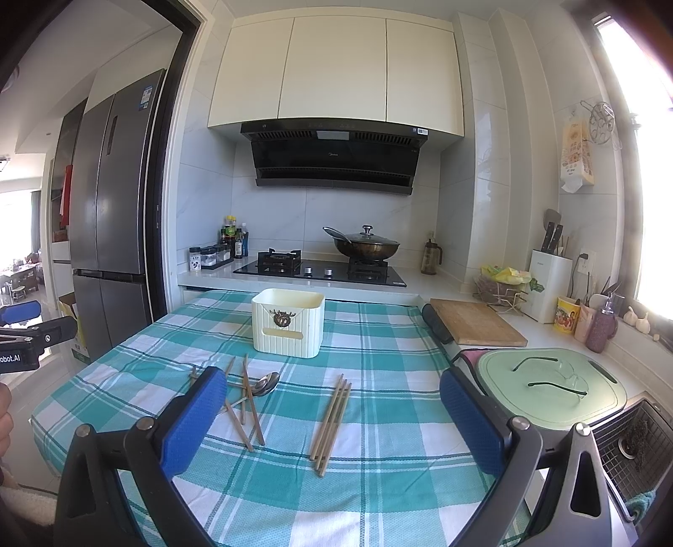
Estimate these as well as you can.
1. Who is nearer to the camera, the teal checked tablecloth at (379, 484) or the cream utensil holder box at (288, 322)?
Looks like the teal checked tablecloth.
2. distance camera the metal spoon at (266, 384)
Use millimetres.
I'd say 447 millimetres.
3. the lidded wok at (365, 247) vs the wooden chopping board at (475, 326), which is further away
The lidded wok is more distant.
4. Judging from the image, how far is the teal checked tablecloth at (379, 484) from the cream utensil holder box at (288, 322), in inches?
Estimated: 15.0 inches.
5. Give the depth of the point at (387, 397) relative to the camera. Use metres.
0.457 metres or so.
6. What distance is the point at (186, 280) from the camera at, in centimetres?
Roughly 100.8 centimetres.
